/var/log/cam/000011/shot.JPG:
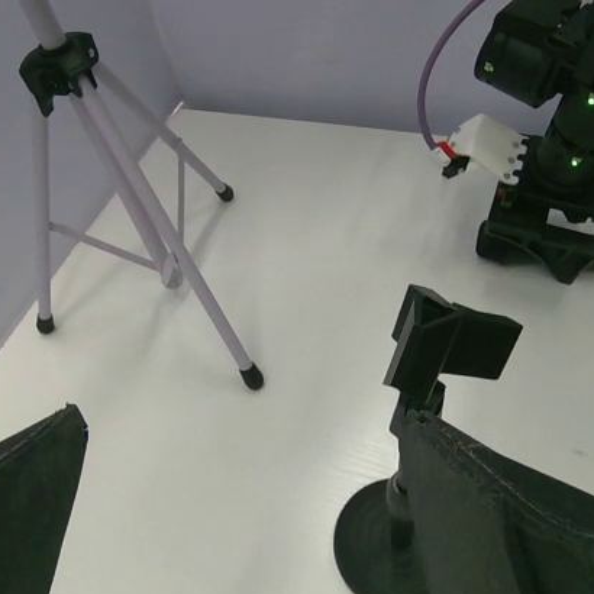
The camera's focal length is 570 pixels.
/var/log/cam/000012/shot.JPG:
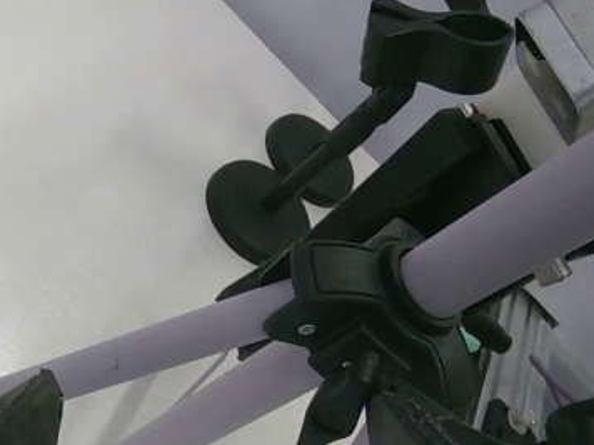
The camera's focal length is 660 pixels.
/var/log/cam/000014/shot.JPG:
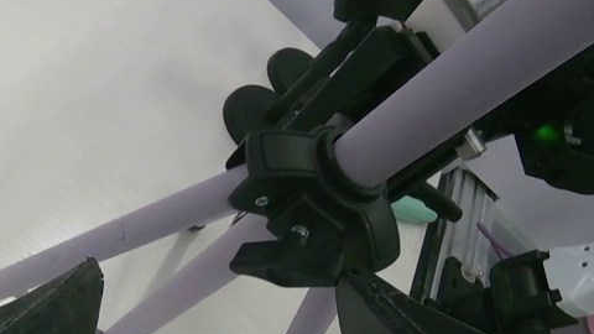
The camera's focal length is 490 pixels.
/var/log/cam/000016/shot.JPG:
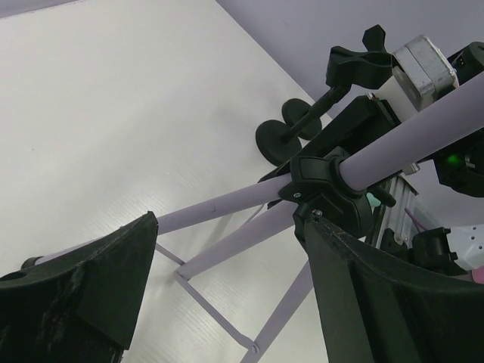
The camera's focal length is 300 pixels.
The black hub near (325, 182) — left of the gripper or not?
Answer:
no
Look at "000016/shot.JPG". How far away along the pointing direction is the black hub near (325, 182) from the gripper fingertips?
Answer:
2.7 cm
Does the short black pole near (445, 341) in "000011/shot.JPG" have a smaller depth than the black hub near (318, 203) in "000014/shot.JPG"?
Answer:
no
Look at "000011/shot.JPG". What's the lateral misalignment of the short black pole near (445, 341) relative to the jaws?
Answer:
right 7.0 cm
